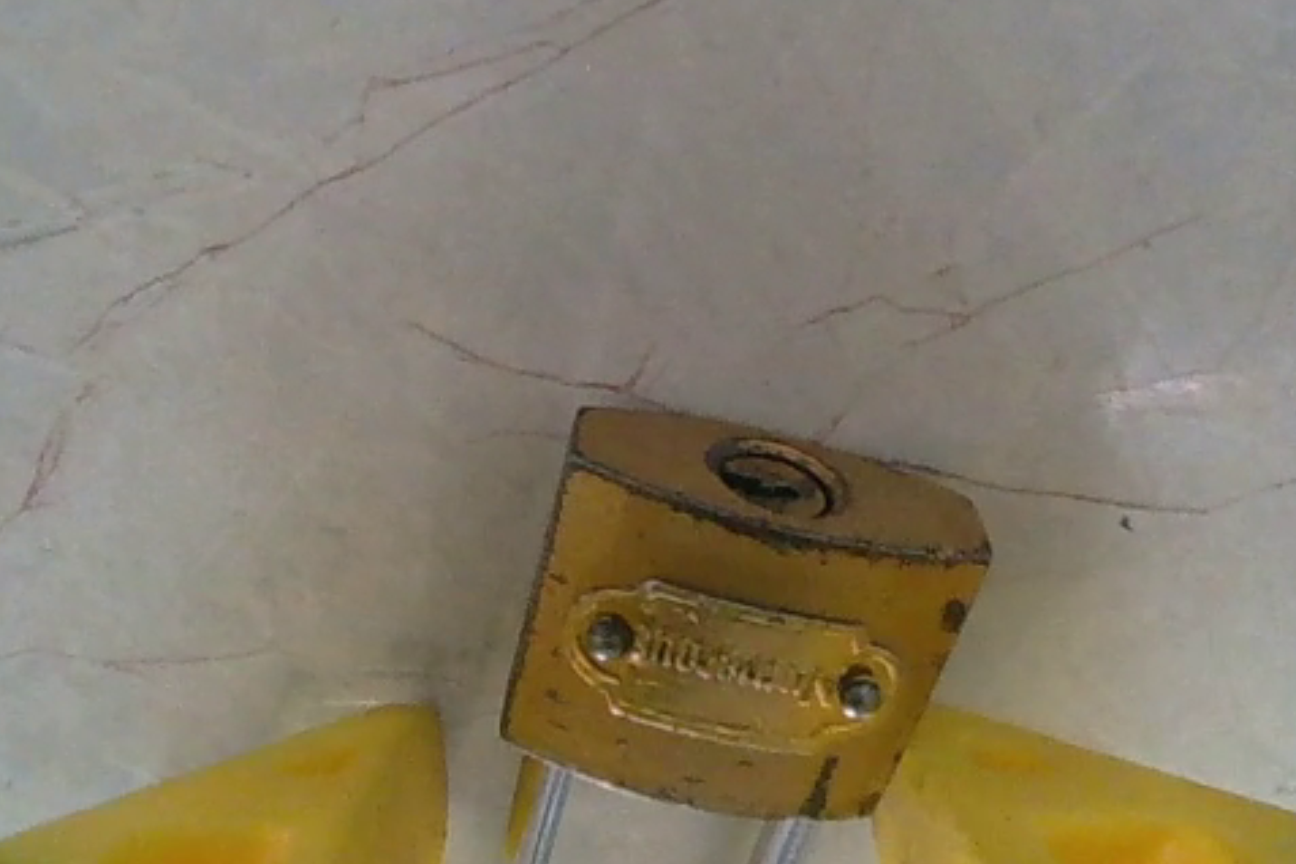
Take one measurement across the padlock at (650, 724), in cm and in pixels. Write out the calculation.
Physical size ≈ 2.7 cm
Endpoints: (509, 688), (883, 785)
Size in the image = √((883 − 509)² + (785 − 688)²) = 386 px
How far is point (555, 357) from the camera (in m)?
0.08
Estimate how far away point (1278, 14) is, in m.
0.07
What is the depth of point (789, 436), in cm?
7.9
